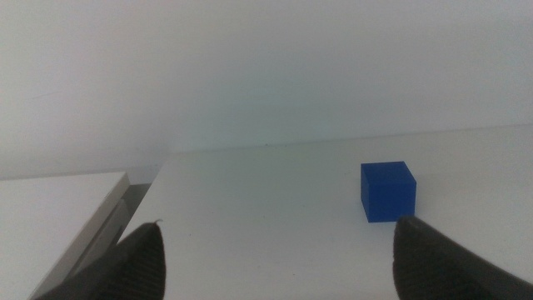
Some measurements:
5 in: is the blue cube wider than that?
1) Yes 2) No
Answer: 2
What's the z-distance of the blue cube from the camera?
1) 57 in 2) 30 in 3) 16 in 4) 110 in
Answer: 3
